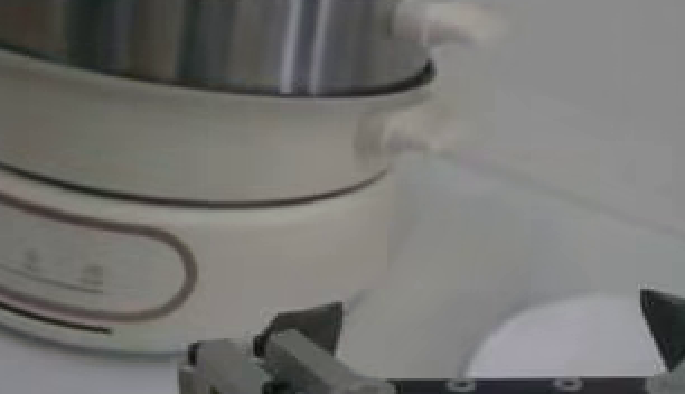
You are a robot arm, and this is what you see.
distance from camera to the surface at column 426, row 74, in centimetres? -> 41.6
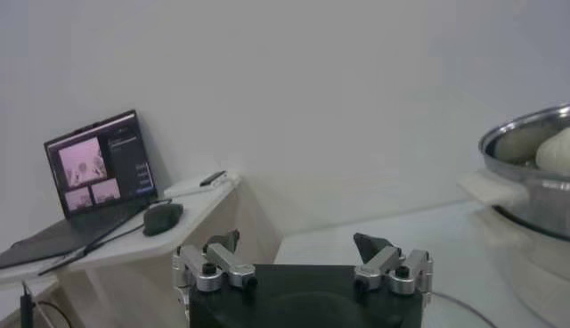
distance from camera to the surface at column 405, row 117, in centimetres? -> 67.5
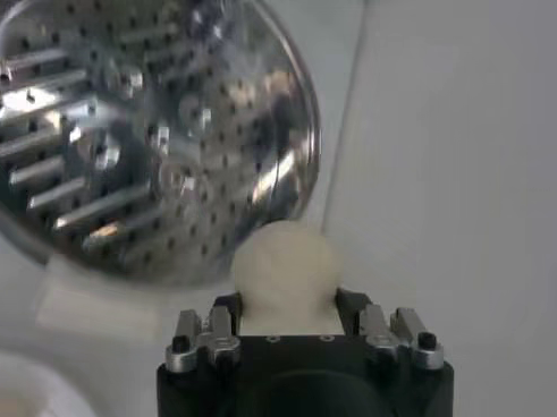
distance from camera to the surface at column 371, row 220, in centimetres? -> 58.2
